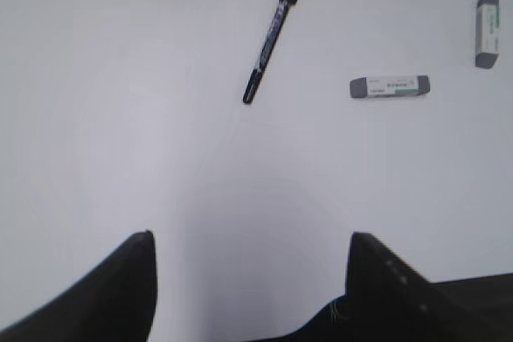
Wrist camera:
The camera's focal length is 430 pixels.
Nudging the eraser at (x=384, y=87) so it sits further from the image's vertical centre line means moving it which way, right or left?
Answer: right
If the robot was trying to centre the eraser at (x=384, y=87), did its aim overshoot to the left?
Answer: yes
